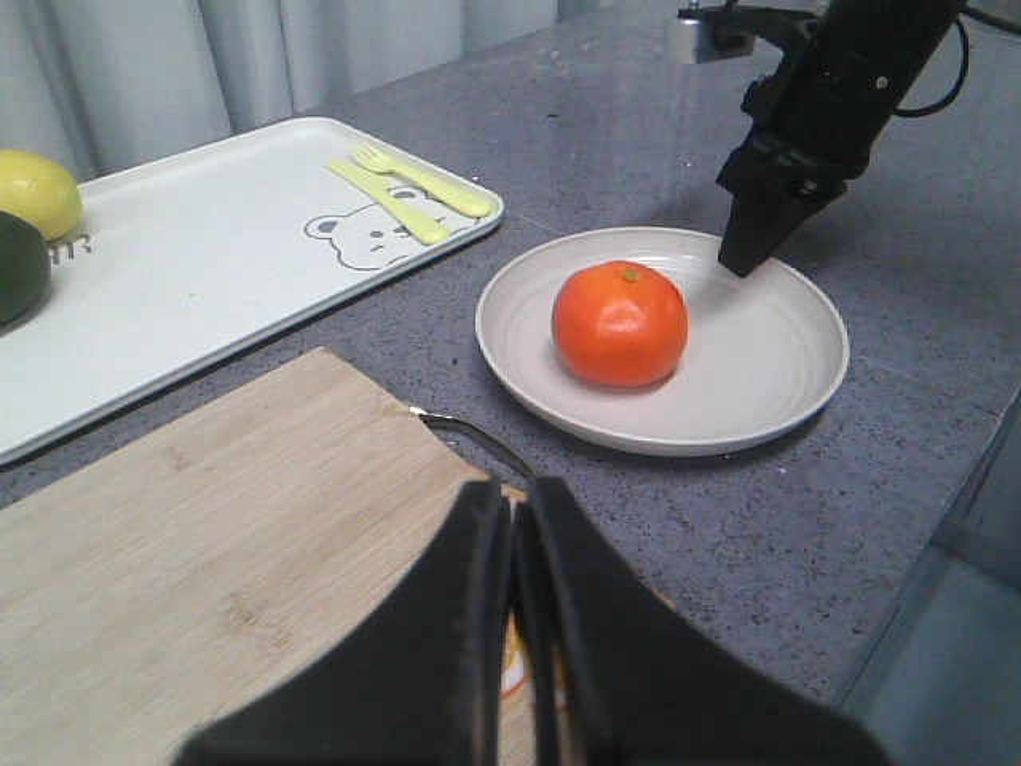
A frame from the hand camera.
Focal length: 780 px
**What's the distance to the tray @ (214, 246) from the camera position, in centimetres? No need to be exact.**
It's roughly 55 centimetres from the lens.

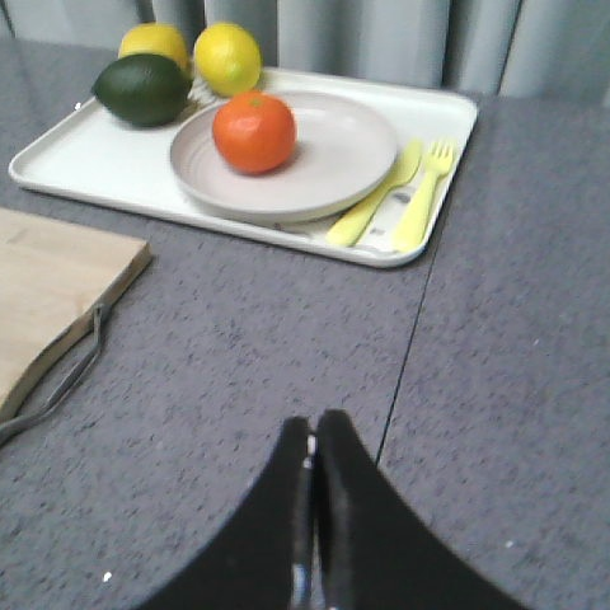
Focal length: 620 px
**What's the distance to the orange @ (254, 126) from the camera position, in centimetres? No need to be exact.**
It's roughly 52 centimetres from the lens.

